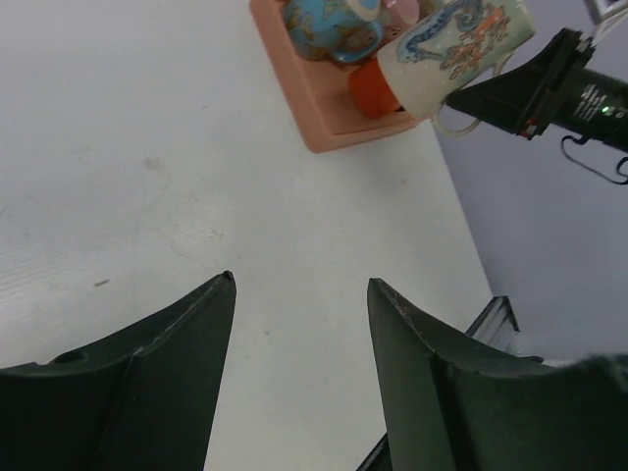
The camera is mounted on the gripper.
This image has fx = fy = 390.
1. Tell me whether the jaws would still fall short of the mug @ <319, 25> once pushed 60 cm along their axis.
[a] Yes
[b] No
b
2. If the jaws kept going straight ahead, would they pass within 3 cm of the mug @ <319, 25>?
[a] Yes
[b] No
b
